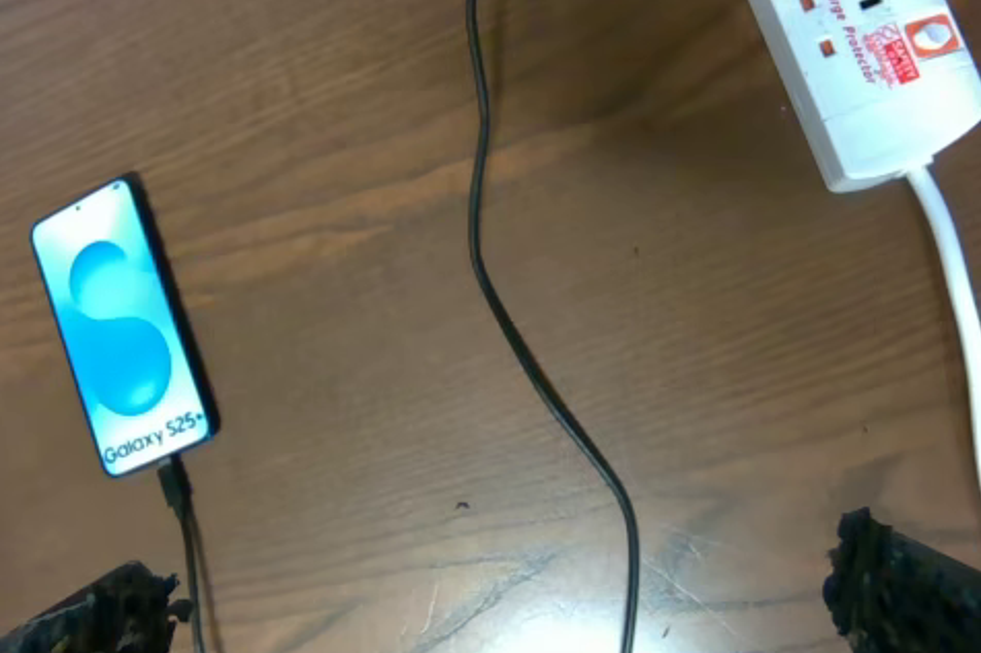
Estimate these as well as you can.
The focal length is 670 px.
lateral correction for the plug near (870, 50): right
remaining gripper advance to the phone near (132, 353) (mm): 260
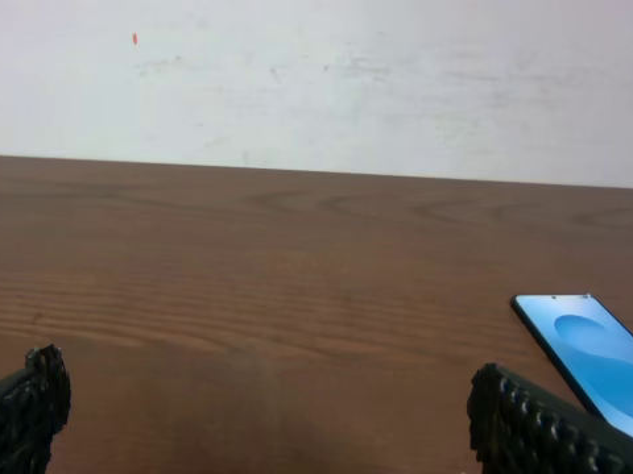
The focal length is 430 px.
lateral correction for the phone near (625, 387): right
remaining gripper advance to the phone near (625, 387) (mm): 145
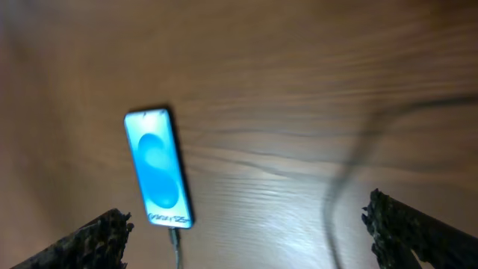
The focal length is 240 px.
lateral correction for the phone near (148, 123): left
remaining gripper advance to the phone near (148, 123) (mm): 203
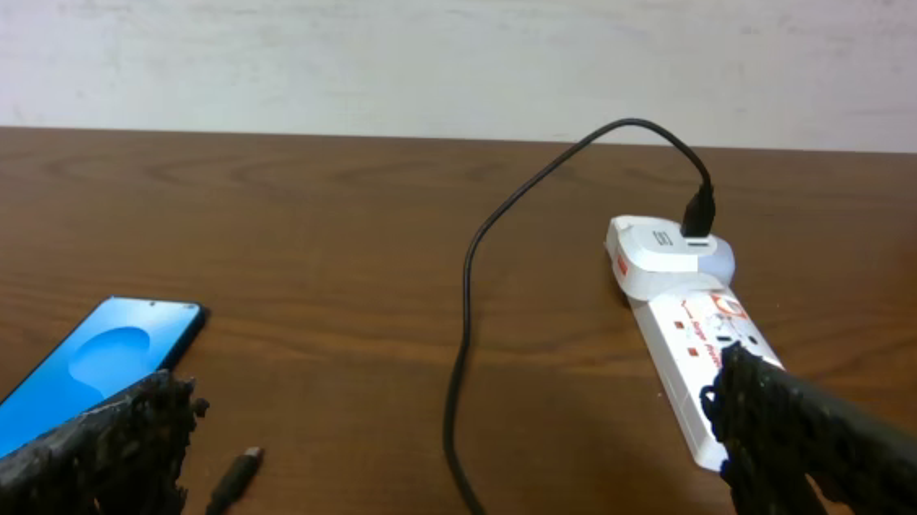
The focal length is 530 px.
lateral correction for the phone near (130, 341): left
remaining gripper advance to the phone near (130, 341) (mm): 186
